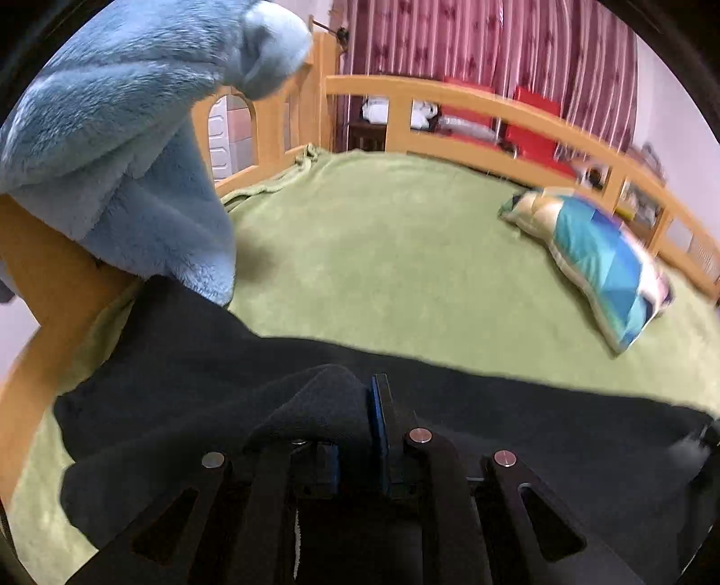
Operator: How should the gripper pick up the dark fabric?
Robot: Pinch a raised fold gently between the jaws and lift slowly so the fabric doesn't snag.
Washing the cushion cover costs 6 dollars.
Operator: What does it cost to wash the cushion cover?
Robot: It costs 6 dollars.
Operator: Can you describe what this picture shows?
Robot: A gripper is over a dark piece of fabric on a wooden-framed bed with a green cover, with a fluffy blue fabric item on the left, a colourful cushion on the right and curtains in the background.
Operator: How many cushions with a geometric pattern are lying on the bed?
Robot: Just one
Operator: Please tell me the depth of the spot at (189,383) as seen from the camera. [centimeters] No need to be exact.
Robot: 18
